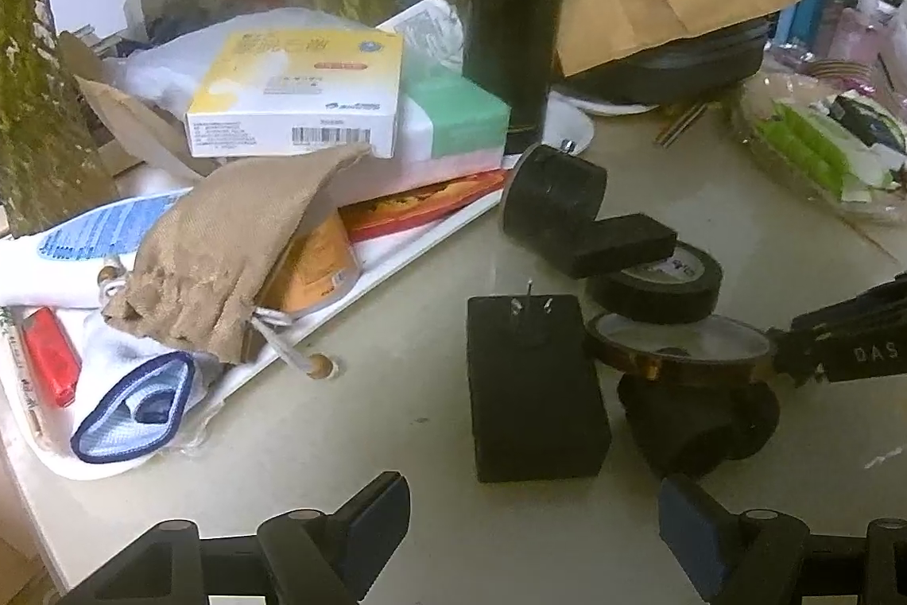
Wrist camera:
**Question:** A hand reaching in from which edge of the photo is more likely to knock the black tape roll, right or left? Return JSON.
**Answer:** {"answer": "right"}

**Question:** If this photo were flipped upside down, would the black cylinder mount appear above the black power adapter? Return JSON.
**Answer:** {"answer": "no"}

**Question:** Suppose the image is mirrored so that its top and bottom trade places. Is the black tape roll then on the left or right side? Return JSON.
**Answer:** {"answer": "right"}

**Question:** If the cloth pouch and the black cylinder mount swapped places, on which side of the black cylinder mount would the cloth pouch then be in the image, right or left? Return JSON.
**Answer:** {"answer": "right"}

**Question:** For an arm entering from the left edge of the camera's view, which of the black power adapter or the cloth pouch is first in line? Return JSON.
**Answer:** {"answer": "the cloth pouch"}

